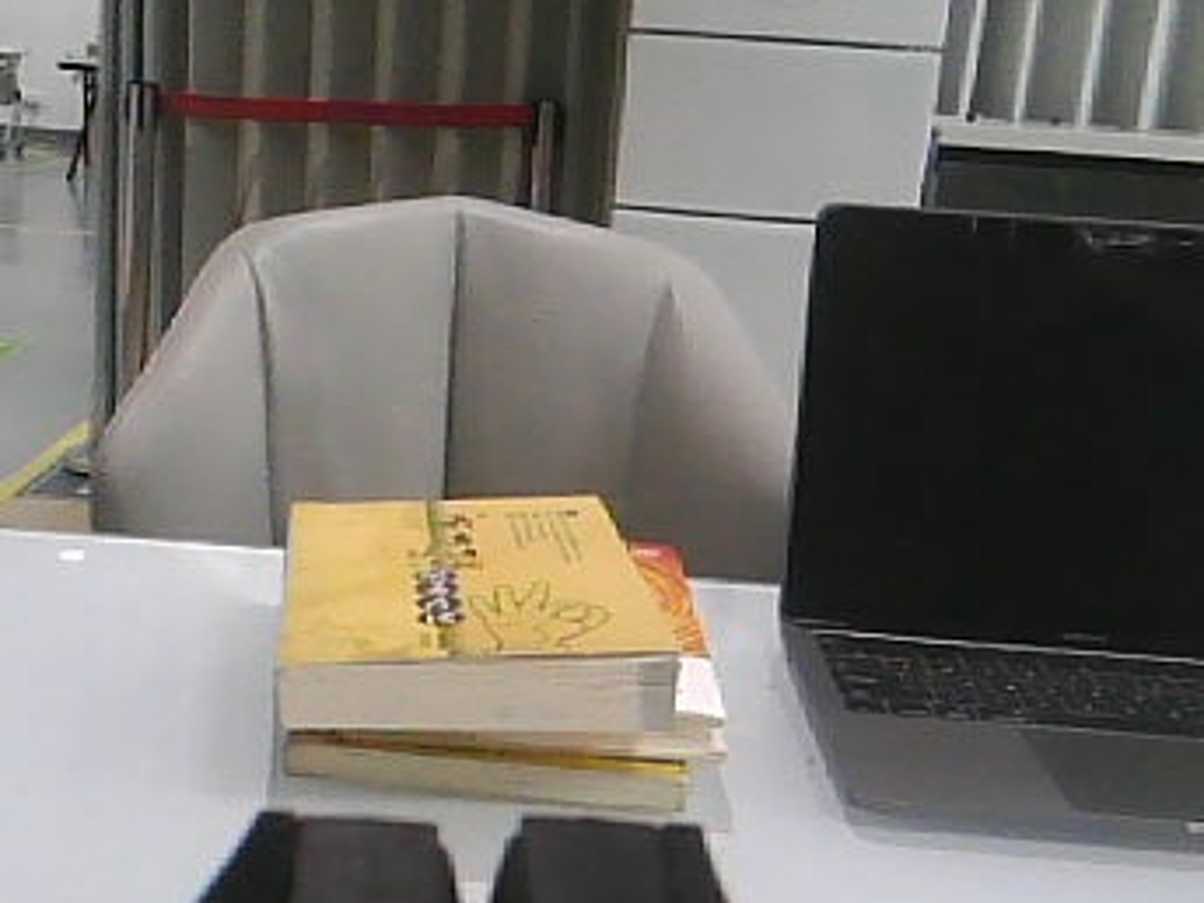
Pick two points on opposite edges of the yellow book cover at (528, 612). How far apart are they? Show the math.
Physical size: about 14.5 cm
Edges: (285, 612), (663, 612)
Size in the image = 663 - 285 = 378 px
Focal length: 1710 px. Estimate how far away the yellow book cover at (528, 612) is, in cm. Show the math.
Distance = focal length * physical size / size in the image = 1710 * 14.5 / 378 = 65.6 cm
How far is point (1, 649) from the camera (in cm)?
76.7
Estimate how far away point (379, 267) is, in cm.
118.4
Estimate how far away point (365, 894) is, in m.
0.105
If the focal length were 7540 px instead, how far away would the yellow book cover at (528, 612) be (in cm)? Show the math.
Distance = focal length * physical size / size in the image = 7540 * 14.5 / 378 = 289.2 cm
